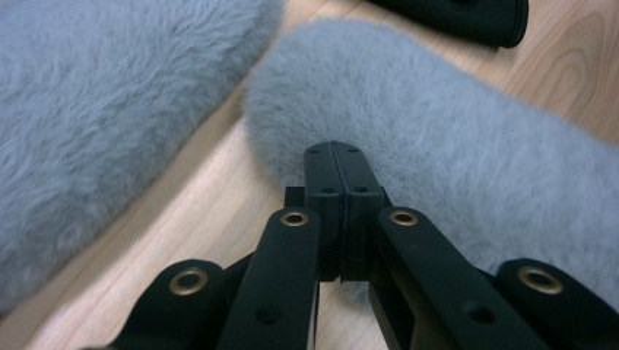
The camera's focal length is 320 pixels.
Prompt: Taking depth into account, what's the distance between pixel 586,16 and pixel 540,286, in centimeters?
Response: Looks like 21.3 centimeters.

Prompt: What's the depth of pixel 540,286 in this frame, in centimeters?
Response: Roughly 5.7 centimeters from the viewpoint.

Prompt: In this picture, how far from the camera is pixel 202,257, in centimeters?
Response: 11.4 centimeters, roughly.

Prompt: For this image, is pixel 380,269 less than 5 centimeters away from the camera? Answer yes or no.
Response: No.

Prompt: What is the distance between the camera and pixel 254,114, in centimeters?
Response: Estimated at 12.9 centimeters.

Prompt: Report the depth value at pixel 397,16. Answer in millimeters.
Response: 170 millimeters.

